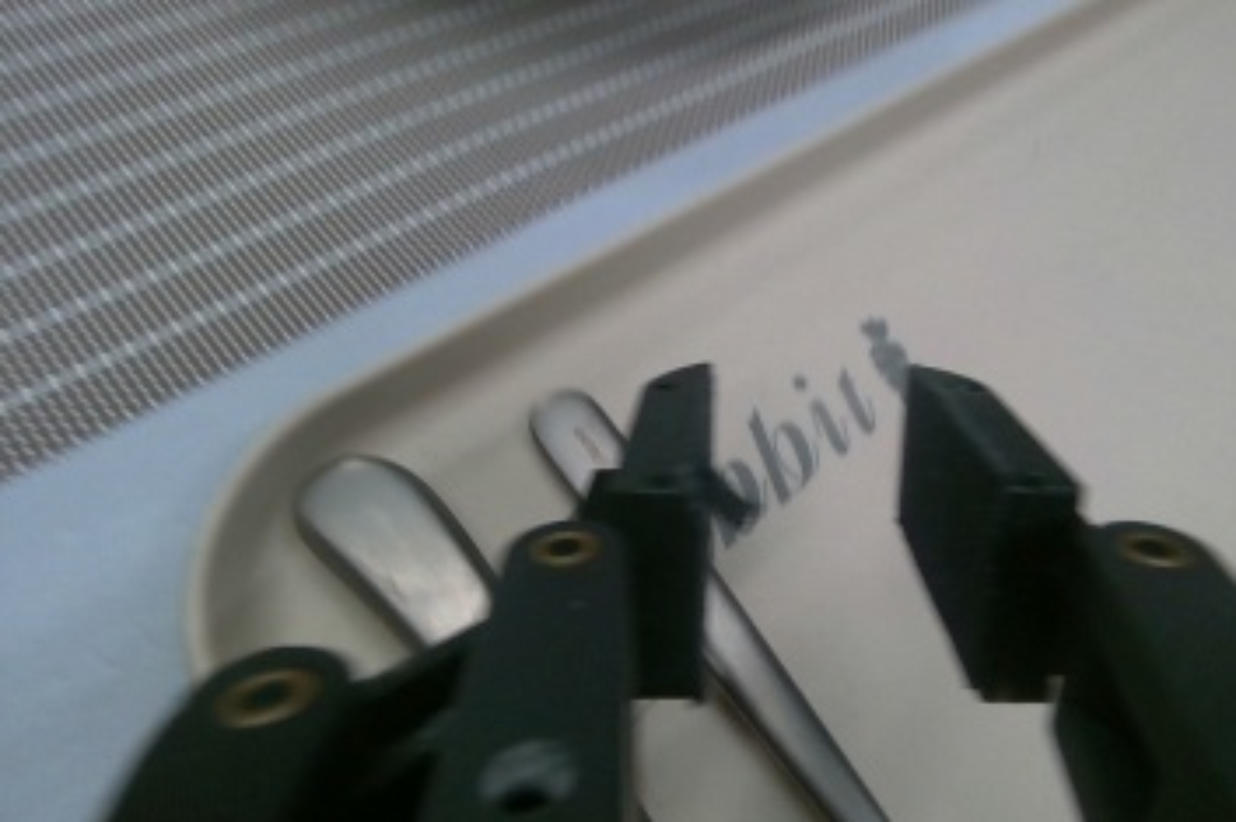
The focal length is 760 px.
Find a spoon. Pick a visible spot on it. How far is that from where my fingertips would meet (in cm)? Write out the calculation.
Where the fingertips would meet: pixel (799, 433), depth ~ 11.2 cm
Spoon: pixel (390, 540), depth ~ 11.4 cm
Ahead = object depth - fingertip depth = 11.4 - 11.2 = 0.2 cm
Right of the fingertips ~ -6.1 cm
Down from the fingertips ~ 1.6 cm
Straight-line distance = sqrt(ahead**2 + right**2 + down**2) = sqrt(0.2**2 + (-6.1)**2 + 1.6**2) = 6.3 cm
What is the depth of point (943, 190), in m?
0.187
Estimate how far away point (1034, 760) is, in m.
0.125
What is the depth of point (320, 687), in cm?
5.9
